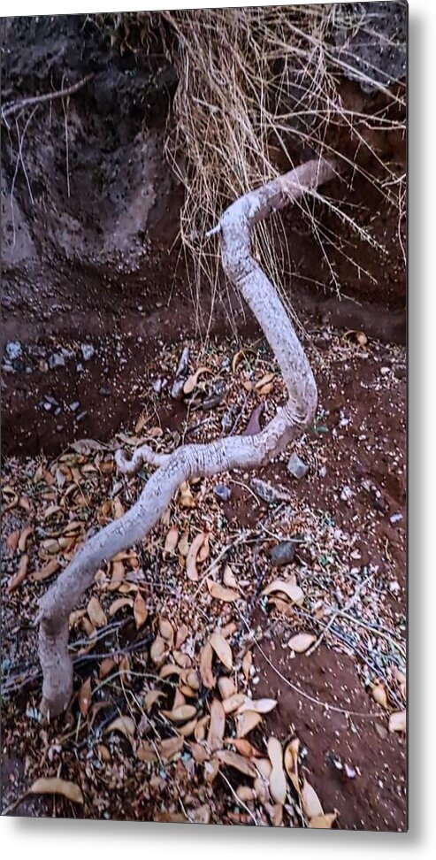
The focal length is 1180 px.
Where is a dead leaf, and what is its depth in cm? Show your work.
Location: (277, 771)
Opposite edges: (272, 737), (279, 802)
Span in pixels = sqrt((279 - 272)^2 + (802 - 737)^2) = 65 px
True span: about 7.2 cm
Depth = focal length * true span / span in pixels = 1180 * 7.2 / 65 = 130.7 cm
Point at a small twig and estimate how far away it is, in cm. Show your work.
Location: (338, 614)
Opposite edges: (307, 656), (372, 573)
Span in pixels = sqrt((372 - 307)^2 + (656 - 573)^2) = 105 px
True span: about 11.6 cm
Depth = focal length * true span / span in pixels = 1180 * 11.6 / 105 = 130.4 cm
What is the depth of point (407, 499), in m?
1.305
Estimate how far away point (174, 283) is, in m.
1.344
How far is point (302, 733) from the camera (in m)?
1.302
